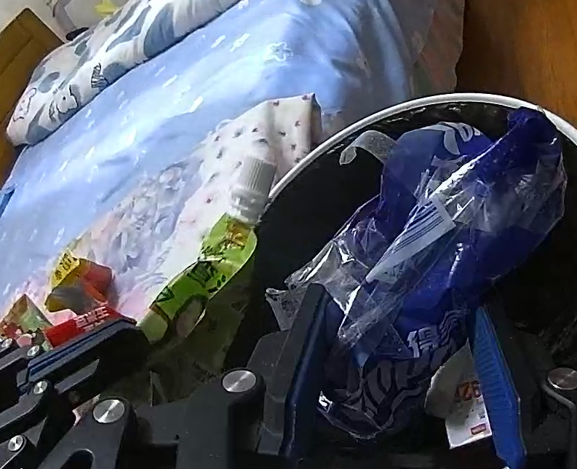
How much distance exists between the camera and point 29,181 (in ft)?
4.780

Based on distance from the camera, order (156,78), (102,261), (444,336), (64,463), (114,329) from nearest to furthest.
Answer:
(64,463) < (444,336) < (114,329) < (102,261) < (156,78)

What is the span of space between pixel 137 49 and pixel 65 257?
0.958m

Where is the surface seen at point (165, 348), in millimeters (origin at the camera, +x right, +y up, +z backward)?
(-51, -46, -173)

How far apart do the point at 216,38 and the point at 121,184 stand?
37.8 centimetres

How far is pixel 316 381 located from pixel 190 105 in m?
0.614

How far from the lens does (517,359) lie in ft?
0.267

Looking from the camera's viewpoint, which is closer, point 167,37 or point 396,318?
point 396,318

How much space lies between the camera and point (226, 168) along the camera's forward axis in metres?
0.380

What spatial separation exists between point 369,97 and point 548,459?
604mm

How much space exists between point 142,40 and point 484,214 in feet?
4.154

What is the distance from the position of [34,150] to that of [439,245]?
207.4 centimetres

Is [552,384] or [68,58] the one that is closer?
[552,384]

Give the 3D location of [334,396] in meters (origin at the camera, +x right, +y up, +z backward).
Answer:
(0.010, -0.042, -0.112)

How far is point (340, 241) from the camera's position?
0.433 feet

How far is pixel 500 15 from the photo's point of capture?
117.3 centimetres

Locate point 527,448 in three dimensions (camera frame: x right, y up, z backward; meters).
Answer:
(0.037, -0.037, -0.061)

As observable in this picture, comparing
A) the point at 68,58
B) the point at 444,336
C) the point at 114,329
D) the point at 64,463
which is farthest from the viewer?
the point at 68,58

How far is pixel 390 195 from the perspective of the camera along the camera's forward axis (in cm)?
12.5

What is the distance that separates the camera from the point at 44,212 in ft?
3.326

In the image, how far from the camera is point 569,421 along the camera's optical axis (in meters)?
0.063

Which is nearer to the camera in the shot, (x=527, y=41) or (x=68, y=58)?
(x=527, y=41)

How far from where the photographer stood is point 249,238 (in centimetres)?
17.9
